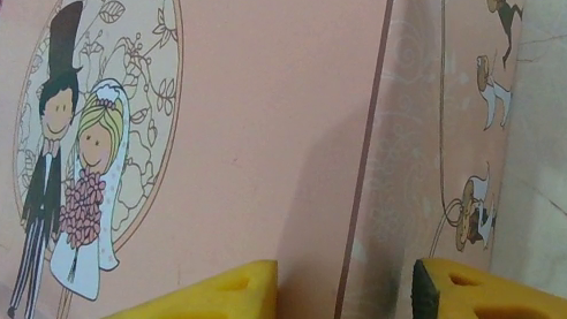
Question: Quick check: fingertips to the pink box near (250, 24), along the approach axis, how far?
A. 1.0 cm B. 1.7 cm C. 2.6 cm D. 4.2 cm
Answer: D

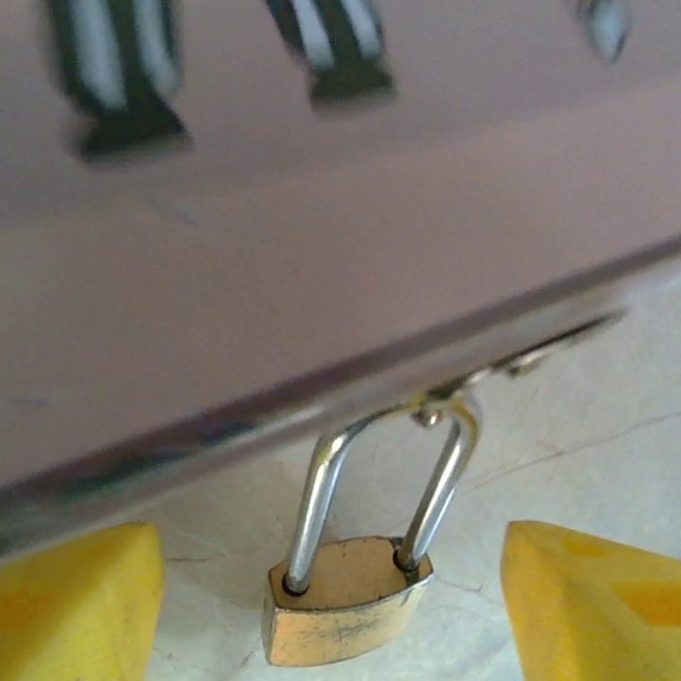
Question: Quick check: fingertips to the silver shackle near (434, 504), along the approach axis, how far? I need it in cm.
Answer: 0.8 cm

